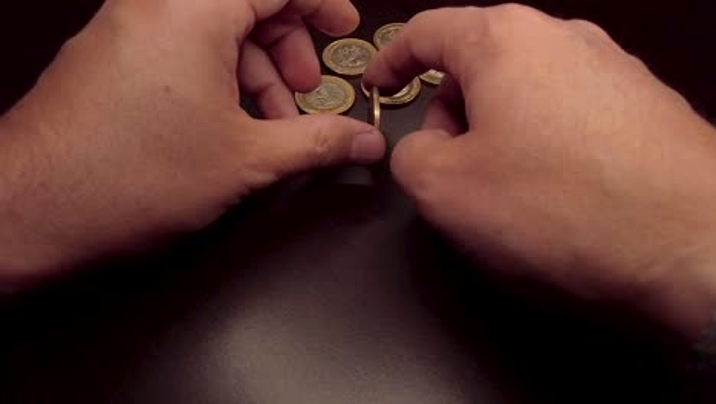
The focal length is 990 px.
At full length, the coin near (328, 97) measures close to 1.1 inches.
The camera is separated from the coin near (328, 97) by 18.4 inches.
